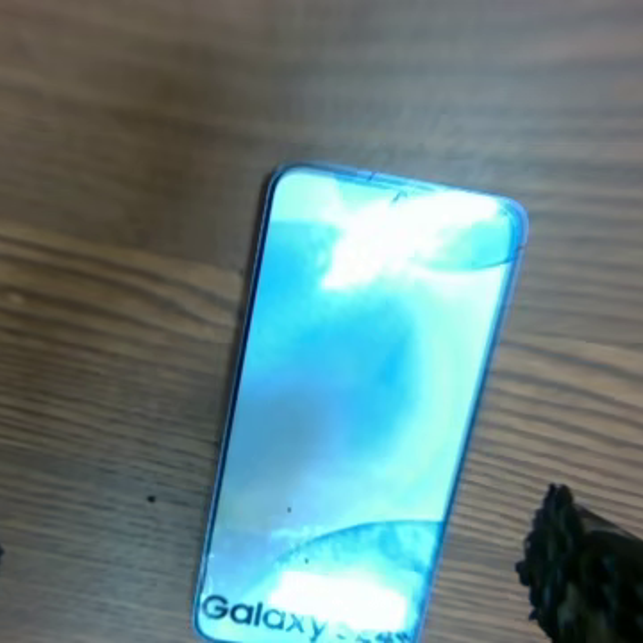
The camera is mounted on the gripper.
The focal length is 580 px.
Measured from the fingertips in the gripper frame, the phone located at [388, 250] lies 34 mm right, 16 mm up and 90 mm forward.
